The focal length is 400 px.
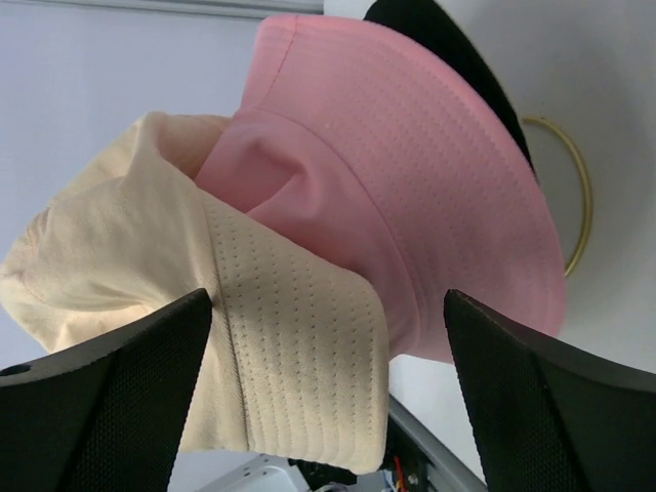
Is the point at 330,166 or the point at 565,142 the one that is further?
the point at 565,142

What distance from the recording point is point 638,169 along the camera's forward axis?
236 mm

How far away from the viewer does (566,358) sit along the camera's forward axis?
8.5 centimetres

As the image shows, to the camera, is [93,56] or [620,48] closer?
[620,48]

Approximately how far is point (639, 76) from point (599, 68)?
0.031m

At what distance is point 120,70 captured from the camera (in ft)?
2.571

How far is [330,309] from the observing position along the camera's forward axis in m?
0.151

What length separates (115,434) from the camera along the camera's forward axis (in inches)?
3.40

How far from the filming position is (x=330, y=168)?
180 millimetres

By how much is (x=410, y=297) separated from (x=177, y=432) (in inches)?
4.11

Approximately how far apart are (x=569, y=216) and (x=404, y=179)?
0.182m

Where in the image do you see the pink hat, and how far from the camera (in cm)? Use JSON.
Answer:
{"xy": [410, 174], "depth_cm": 17.1}

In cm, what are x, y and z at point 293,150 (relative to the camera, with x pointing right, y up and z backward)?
(-1.6, 4.2, -18.6)

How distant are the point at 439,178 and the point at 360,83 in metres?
0.058

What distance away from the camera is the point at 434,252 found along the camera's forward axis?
0.174m

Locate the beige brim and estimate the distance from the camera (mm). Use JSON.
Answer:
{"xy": [298, 350], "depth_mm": 151}

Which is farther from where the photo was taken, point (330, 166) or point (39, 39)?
point (39, 39)

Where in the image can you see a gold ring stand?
[576,196]

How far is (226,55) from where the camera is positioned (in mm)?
840

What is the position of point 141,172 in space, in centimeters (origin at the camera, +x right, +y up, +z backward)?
(-7.4, 2.8, -16.2)
